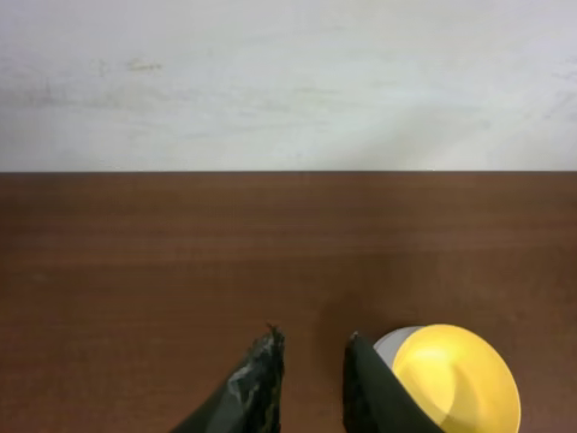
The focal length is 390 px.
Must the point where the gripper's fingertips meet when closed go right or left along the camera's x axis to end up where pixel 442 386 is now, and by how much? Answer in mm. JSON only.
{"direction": "right", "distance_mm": 149}

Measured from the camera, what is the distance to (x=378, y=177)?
23.60 inches

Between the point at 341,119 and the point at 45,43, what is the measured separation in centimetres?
34.1

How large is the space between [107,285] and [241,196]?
20.2cm

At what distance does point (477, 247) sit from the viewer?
0.53 metres

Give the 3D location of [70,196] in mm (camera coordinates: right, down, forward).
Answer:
(-291, -27, 546)

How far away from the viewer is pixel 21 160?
1.801 ft

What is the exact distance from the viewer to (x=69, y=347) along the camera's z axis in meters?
0.43

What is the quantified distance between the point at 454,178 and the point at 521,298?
0.694 feet

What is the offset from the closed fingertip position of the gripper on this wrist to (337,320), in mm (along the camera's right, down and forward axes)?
(51, 90, 365)

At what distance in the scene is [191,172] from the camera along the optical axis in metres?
0.58

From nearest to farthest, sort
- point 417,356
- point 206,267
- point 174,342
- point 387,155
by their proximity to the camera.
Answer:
point 417,356
point 174,342
point 206,267
point 387,155

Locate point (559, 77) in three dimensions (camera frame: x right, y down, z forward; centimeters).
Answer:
(35.5, -18.2, 47.9)

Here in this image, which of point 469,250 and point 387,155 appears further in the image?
point 387,155

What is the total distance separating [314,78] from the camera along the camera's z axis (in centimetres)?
46.6

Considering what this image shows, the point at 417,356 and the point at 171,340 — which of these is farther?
the point at 171,340

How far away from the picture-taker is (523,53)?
1.474 feet

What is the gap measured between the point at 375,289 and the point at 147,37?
1.264 feet

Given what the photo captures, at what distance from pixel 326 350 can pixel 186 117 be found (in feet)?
1.09

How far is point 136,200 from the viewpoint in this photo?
21.63 inches

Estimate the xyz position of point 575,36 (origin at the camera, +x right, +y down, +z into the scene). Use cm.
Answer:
(34.2, -21.5, 43.5)

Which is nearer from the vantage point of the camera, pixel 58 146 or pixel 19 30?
pixel 19 30

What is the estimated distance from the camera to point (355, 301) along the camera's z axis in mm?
476

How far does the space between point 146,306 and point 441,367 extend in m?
0.33

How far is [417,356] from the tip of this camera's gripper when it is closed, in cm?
33.8

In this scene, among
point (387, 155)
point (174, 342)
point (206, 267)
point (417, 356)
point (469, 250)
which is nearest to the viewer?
point (417, 356)

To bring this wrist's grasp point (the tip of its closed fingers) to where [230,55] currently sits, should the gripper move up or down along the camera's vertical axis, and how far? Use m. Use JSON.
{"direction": "up", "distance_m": 0.211}
